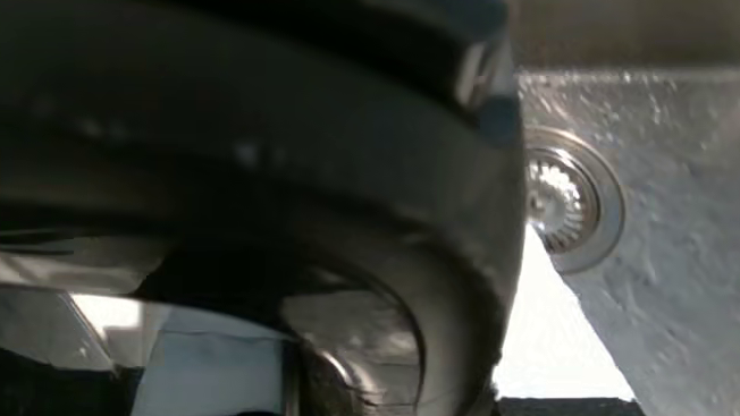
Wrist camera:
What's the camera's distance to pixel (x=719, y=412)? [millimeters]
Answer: It's roughly 499 mm from the lens.
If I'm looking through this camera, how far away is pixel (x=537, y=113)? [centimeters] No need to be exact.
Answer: That's 58 cm.
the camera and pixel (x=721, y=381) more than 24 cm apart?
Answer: yes
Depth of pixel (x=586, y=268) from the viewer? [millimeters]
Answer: I'd estimate 534 mm.
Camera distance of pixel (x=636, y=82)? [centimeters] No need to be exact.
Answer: Somewhere near 61 cm.
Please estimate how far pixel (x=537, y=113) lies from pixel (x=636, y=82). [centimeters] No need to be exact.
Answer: About 9 cm, straight-line.
